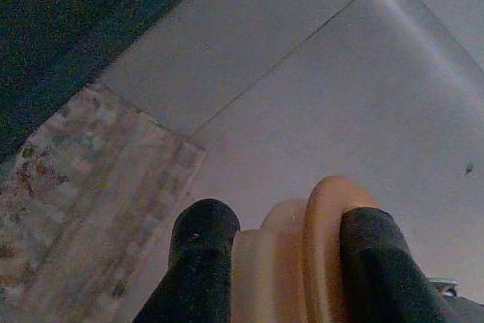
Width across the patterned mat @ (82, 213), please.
roughly 29.0 centimeters
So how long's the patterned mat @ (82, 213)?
roughly 42.3 centimeters
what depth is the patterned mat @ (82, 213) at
roughly 72.8 centimeters
